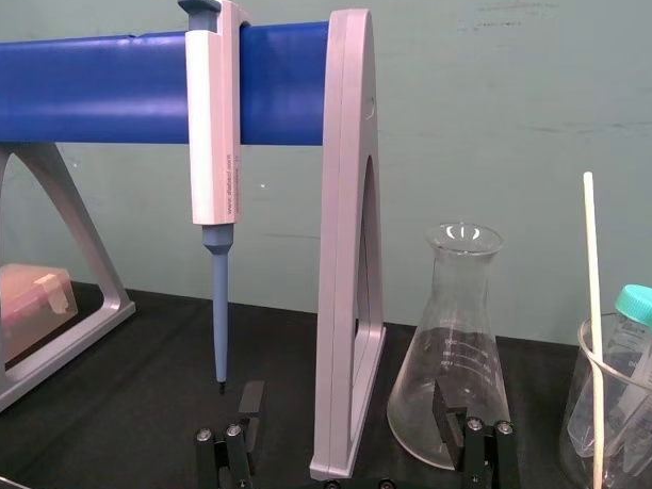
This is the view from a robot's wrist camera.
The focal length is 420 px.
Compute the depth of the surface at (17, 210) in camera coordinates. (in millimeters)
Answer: 918 mm, roughly.
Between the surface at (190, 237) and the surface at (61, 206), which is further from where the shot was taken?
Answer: Probably the surface at (190, 237).
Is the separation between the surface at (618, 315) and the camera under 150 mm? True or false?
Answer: False.
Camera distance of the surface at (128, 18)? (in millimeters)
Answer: The camera is 659 mm from the surface at (128, 18).
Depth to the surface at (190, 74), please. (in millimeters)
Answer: It's roughly 219 mm from the lens.
